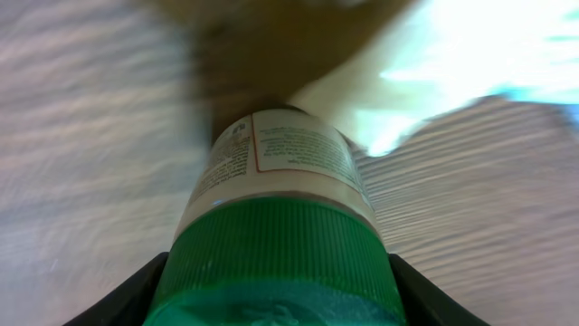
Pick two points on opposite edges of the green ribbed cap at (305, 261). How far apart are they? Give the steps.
True size: about 5.5 cm
Opposite edges: (167, 261), (388, 261)
Size in pixels = 388 - 167 = 221 px
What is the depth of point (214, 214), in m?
0.073
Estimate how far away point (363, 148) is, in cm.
14.0
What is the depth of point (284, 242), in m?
0.063
